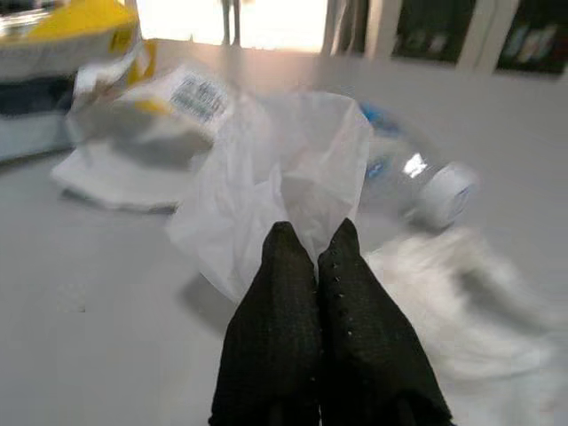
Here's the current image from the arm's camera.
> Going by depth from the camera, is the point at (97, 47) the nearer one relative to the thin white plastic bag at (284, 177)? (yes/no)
no
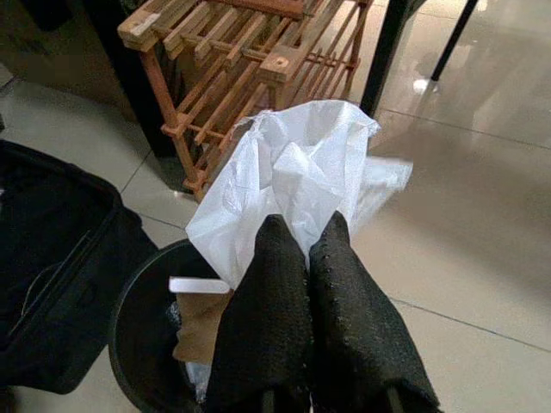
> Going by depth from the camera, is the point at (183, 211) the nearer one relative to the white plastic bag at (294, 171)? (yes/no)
no
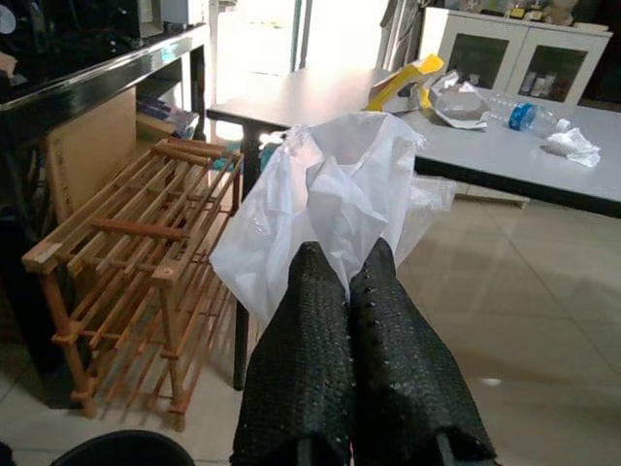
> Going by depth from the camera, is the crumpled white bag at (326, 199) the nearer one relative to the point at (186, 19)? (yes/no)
yes
